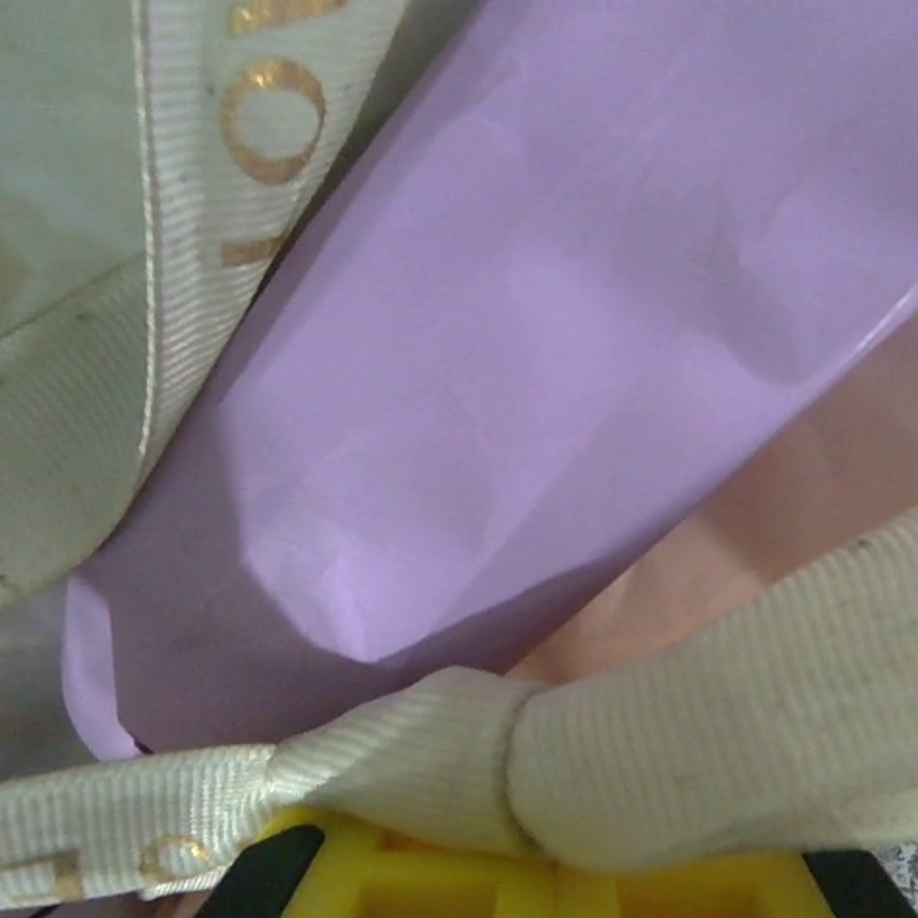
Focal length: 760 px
**Question:** In gripper-forward terms, how far away is the paper at pixel (584, 288) from the tips? Report lengths in inches. Number only.
**Answer:** 0.4

**Question:** The gripper tips — how far from the ribbon at pixel (913, 638)? Report lengths in inches. Number only.
**Answer:** 2.0

**Question:** Calculate the gripper-frame translation, excluding approach, that aligns the gripper with the paper at pixel (584, 288). Report lengths in inches.
**Answer:** 0.1 to the right and 2.1 up

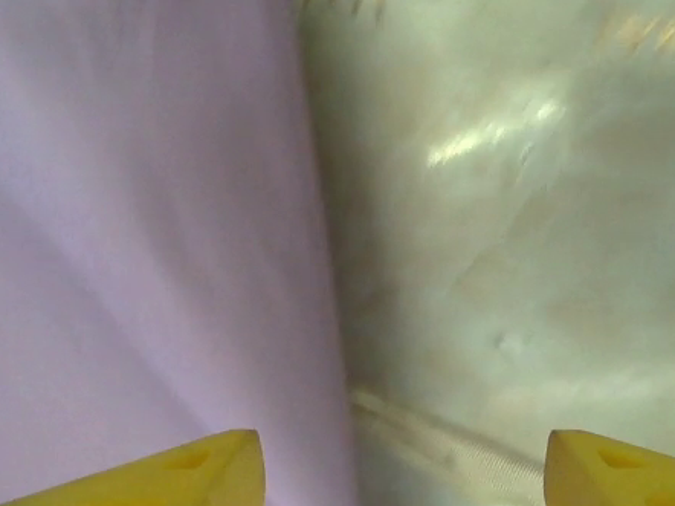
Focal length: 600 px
**Question:** In gripper-forward terms, how far away is the pale strip at pixel (439, 447) from the tips? Report lengths in inches. Number only.
**Answer:** 3.5

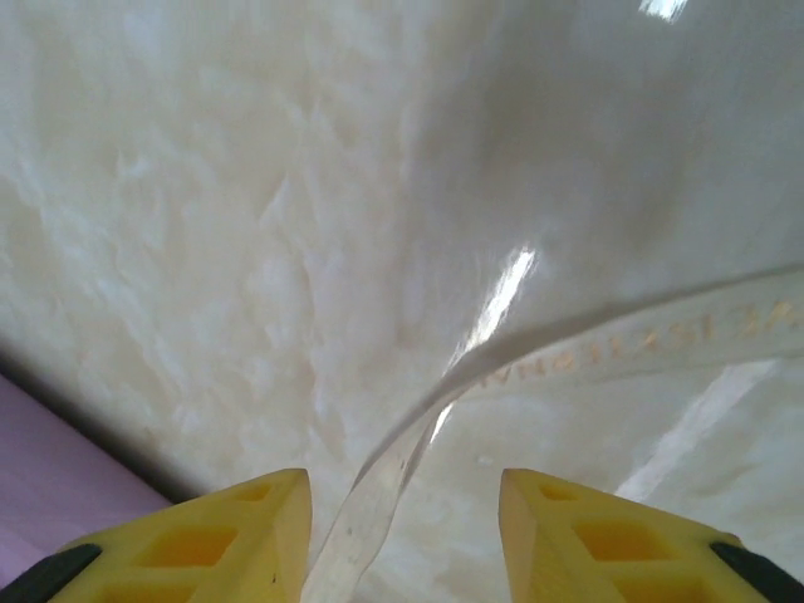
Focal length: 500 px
**Question:** In gripper-forward terms, how far away is the ribbon at pixel (391, 472) from the tips? Report lengths in inches. Number only.
**Answer:** 3.6

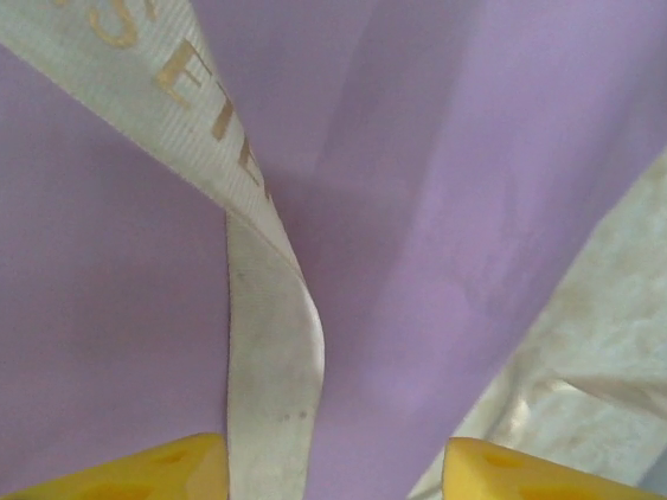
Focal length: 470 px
**Question:** In gripper-forward terms, how far away is the lilac paper at pixel (459, 178) from the tips? Report lengths in inches. Number only.
**Answer:** 3.3

